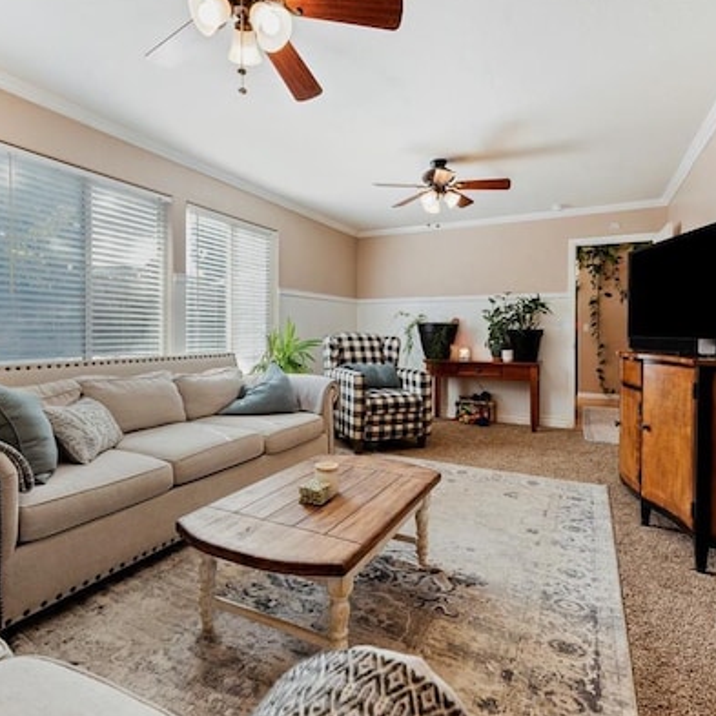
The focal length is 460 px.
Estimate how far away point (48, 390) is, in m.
2.395
